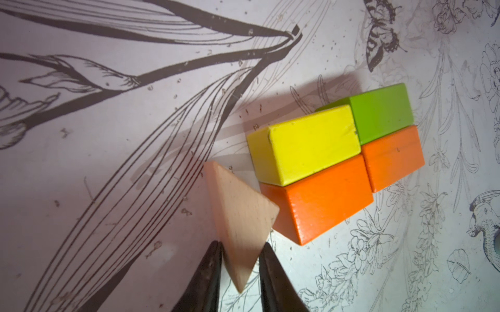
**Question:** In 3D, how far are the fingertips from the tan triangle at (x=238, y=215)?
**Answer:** 28 mm

